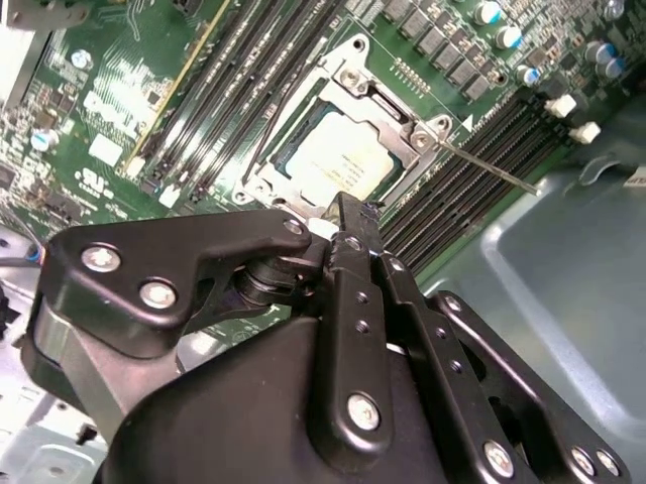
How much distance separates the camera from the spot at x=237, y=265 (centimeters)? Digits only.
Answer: 10
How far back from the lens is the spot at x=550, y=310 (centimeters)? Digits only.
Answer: 17
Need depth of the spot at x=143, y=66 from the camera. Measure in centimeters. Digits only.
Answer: 18
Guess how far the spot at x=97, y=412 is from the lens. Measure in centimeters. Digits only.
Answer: 7
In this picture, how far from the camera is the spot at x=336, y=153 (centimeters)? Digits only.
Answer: 19
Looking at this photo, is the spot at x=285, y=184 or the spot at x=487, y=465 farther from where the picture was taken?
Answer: spot at x=285, y=184
